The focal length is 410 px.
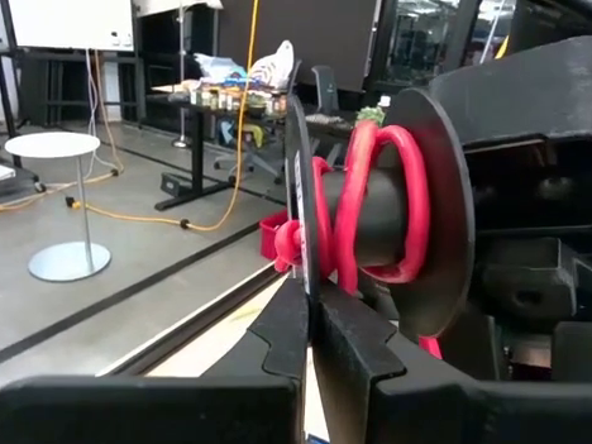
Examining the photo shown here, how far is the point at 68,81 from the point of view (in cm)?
428.8

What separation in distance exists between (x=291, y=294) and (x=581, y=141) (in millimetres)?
78

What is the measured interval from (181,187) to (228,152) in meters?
0.97

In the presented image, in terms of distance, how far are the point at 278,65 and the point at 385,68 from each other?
2.882 ft

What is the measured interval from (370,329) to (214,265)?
2.28 metres

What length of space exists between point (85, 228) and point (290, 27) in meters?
2.44

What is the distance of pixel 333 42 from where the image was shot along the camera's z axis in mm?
3387

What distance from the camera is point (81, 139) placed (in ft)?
6.26

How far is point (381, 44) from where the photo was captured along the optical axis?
3348 mm

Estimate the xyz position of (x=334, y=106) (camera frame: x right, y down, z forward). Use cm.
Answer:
(25.7, -79.0, 285.3)

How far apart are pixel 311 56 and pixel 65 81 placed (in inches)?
108.25

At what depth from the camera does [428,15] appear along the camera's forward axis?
341.1cm

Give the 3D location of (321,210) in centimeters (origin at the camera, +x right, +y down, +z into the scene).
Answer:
(0.7, -0.3, 11.2)

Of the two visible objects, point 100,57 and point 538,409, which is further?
point 100,57

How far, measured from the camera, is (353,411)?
6.6cm

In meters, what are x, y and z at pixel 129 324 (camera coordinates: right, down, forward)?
(-0.733, 0.451, 1.735)

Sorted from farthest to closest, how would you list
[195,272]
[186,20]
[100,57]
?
[100,57] > [186,20] > [195,272]

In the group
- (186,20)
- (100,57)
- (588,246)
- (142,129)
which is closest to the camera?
(588,246)

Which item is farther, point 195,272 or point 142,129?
point 142,129

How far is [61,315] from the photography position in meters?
1.73

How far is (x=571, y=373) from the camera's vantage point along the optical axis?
0.11 m

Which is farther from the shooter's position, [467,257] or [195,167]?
[195,167]

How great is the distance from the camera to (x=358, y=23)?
10.723 feet
